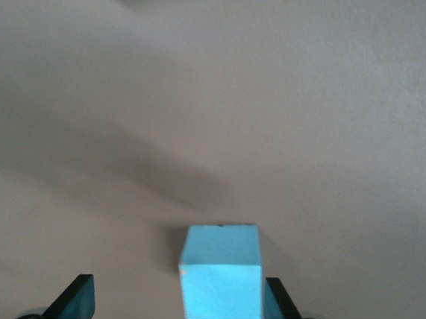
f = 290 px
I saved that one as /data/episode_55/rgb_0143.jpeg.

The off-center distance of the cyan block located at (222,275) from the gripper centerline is 28 mm right.
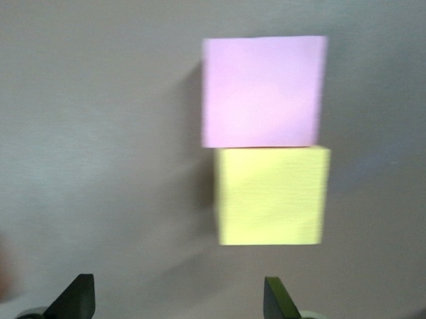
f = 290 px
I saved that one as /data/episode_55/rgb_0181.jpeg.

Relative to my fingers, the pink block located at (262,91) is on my right.
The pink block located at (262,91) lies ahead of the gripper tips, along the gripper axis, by 5 mm.
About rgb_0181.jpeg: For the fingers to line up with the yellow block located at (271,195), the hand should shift 53 mm right.
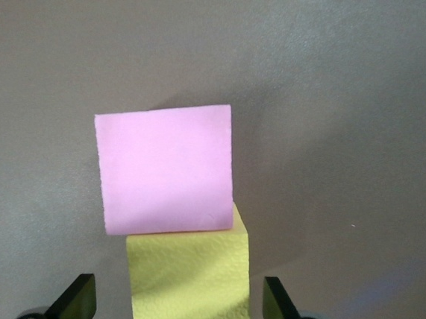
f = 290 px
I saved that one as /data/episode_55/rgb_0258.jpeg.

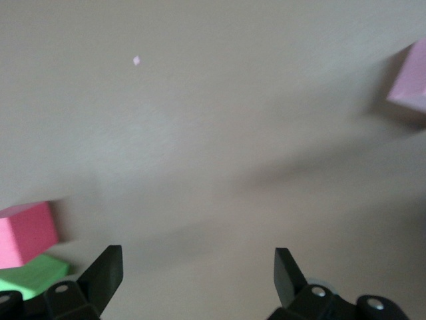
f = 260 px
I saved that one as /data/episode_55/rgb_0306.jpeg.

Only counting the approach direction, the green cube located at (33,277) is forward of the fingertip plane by 149 mm.
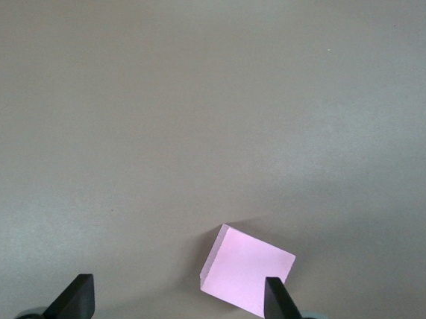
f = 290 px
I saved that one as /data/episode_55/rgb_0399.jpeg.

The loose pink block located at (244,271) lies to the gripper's right.
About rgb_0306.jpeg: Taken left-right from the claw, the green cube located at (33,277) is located 218 mm left.
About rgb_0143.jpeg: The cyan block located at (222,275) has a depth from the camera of 210 mm.
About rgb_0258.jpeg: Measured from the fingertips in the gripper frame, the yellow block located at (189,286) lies 6 mm right, 13 mm up and 22 mm back.
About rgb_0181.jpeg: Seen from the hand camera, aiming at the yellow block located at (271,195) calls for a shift up.
